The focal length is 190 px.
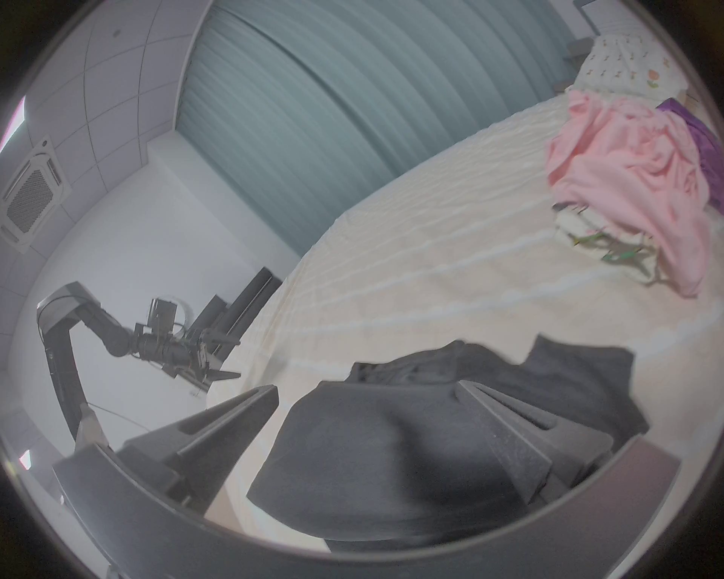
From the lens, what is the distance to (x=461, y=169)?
0.471 m

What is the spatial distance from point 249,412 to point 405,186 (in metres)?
0.877

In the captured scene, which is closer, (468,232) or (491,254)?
(491,254)

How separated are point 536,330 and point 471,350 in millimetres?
58

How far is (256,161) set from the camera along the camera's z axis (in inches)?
64.60

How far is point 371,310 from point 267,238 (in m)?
2.457

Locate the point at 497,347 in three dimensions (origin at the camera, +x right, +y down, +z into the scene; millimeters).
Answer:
(114, 48, 140)

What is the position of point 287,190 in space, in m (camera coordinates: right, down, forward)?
(-0.770, -1.038, 1.826)

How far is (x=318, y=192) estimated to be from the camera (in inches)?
68.13

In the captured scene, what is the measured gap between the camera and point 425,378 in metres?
0.162

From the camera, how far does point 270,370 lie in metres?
0.404

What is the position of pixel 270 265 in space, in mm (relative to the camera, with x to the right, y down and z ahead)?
(-1139, -308, 2315)

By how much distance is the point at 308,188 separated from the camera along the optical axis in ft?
5.668

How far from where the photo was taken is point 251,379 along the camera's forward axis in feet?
1.407

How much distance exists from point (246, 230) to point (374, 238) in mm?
2243

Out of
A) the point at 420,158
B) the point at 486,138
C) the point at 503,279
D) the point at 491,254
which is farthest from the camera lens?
the point at 420,158

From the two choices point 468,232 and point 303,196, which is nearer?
point 468,232

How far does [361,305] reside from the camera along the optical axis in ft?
1.109

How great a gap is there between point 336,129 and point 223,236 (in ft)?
5.840

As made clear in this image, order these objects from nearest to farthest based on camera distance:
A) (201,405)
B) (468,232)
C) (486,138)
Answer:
(468,232) < (486,138) < (201,405)

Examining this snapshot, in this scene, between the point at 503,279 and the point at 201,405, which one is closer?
the point at 503,279

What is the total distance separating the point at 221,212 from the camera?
1936 mm

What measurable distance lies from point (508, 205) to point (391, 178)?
1.351 meters
